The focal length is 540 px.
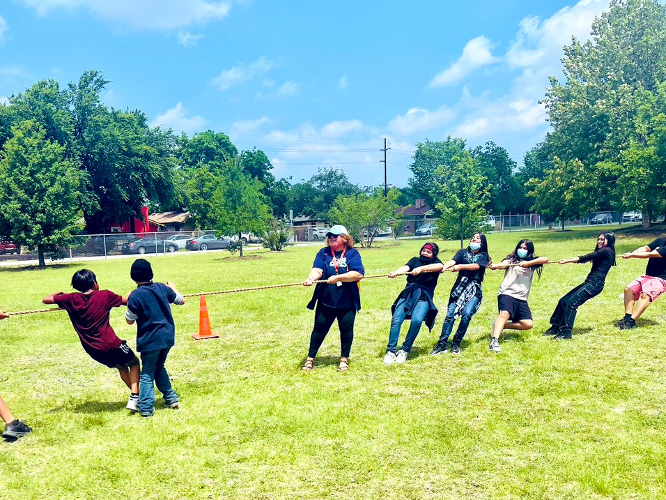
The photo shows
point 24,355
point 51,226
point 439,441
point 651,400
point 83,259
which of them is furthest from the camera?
point 83,259

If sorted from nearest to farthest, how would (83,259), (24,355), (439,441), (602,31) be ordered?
(439,441) → (24,355) → (83,259) → (602,31)

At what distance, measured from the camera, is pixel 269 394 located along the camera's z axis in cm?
624

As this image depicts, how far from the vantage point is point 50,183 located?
28924mm

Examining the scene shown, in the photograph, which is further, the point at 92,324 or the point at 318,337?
the point at 318,337

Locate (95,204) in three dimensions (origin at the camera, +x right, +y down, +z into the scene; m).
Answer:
(-20.04, -3.81, 44.26)

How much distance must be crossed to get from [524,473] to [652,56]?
44587 mm

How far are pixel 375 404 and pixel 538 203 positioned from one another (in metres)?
49.0

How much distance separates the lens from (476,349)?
26.4ft

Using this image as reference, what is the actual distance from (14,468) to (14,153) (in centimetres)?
2894

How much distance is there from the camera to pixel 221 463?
4.48 meters

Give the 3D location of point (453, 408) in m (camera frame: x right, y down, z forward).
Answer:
(1.25, 1.65, 5.70)

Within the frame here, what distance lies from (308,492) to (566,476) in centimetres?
196

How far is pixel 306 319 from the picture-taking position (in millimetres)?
11049

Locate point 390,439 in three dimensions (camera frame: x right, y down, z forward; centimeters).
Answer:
(52, 172, 493)

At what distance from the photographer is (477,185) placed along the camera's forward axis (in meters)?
31.2

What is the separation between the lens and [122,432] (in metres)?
5.18

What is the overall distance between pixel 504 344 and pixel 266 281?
1105 centimetres

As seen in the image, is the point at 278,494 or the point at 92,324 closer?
the point at 278,494

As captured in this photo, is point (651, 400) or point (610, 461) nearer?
point (610, 461)

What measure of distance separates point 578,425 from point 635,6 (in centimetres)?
4524

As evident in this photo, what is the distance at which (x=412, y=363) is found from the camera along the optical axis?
7.45 m

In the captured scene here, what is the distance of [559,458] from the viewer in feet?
14.8
